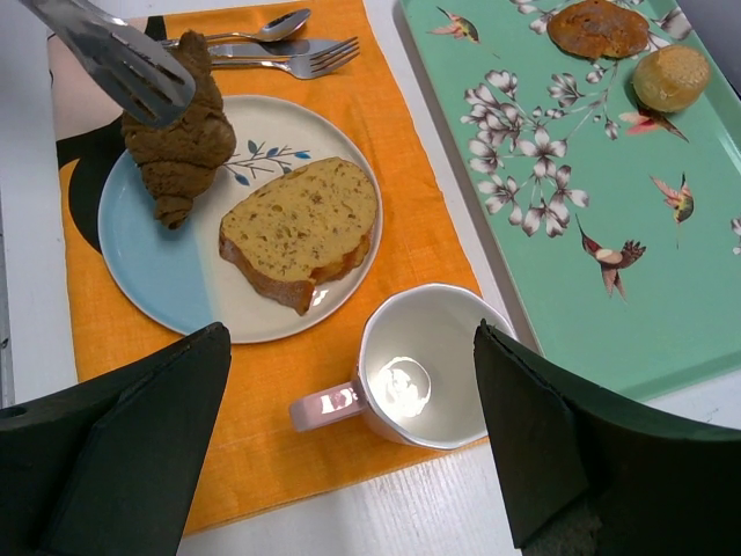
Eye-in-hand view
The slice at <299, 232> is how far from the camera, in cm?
32.2 centimeters or so.
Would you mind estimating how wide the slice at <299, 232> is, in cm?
The slice at <299, 232>: about 11.8 centimeters.
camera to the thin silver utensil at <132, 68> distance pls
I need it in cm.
Roughly 26.8 centimeters from the viewpoint.
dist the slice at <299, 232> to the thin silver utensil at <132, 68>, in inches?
Roughly 5.5 inches in a straight line.
